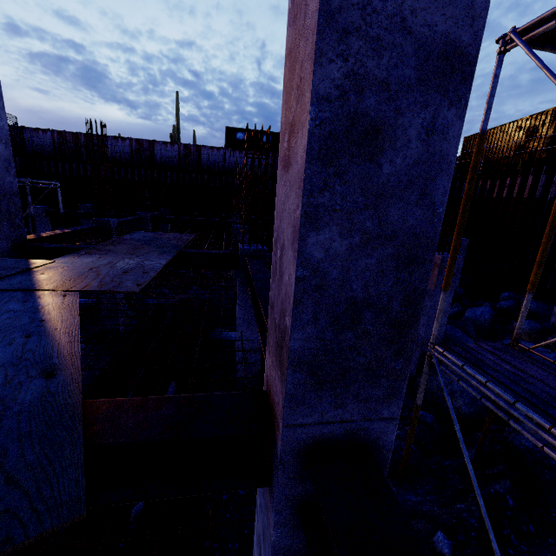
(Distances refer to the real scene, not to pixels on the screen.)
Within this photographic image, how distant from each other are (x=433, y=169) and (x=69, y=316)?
299 cm

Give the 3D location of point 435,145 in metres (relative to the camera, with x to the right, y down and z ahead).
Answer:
(0.60, -0.51, 1.06)

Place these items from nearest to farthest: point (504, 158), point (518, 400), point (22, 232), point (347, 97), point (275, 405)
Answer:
point (347, 97), point (275, 405), point (518, 400), point (22, 232), point (504, 158)

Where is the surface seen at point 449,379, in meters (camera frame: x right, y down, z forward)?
(4.15, 2.45, 6.73)

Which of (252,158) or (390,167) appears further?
(252,158)

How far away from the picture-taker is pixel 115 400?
62.4 inches

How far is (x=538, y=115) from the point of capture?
12.8 m

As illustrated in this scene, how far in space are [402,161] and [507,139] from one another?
18.7 meters

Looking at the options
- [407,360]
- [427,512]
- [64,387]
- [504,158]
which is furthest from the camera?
[504,158]

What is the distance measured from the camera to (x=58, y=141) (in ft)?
76.1

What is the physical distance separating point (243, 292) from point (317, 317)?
5.24 m

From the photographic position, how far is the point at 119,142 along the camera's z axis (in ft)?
78.6

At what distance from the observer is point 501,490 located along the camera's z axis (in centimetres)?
399

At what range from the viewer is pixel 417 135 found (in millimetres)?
1038

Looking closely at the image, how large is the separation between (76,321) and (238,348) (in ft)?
14.8

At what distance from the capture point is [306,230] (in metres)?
1.06

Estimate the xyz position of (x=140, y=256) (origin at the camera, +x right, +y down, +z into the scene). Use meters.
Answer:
(-2.48, -0.38, 5.01)

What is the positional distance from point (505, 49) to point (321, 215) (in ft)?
13.1

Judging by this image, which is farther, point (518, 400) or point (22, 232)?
point (22, 232)

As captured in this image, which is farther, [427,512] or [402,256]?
[427,512]

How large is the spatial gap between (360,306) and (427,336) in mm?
7506

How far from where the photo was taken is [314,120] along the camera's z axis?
96cm

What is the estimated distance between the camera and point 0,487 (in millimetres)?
1068
